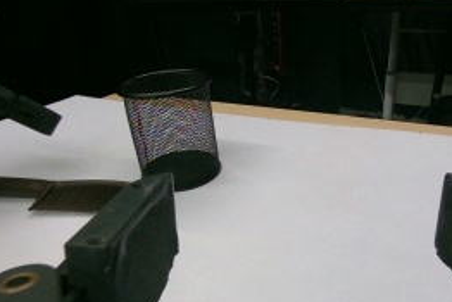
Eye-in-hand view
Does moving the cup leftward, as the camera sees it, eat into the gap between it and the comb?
yes
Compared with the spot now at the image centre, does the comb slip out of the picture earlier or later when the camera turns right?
earlier
